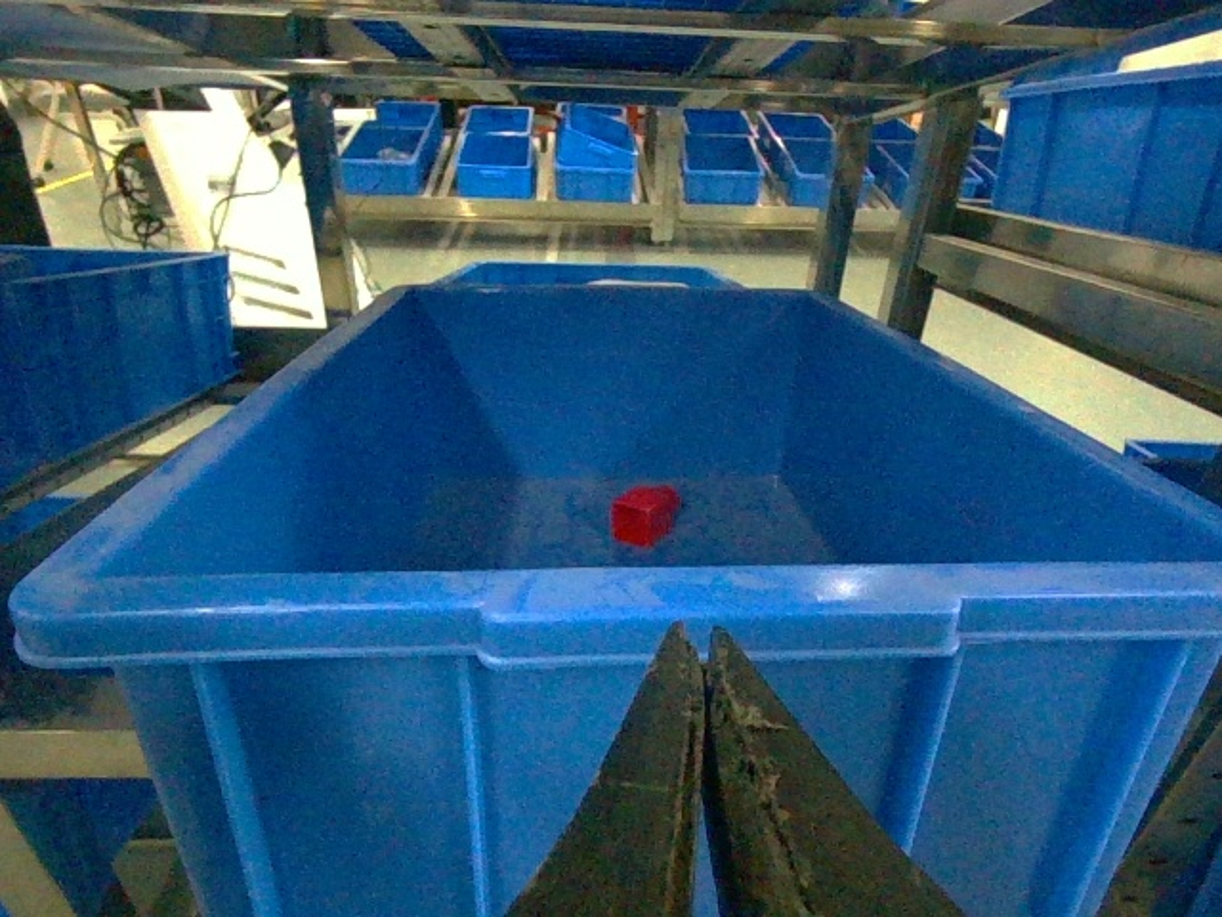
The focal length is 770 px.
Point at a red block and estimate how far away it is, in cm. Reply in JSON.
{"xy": [644, 512], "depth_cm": 56.0}
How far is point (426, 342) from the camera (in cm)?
62.1
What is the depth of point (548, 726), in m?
0.21
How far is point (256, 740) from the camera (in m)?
0.20
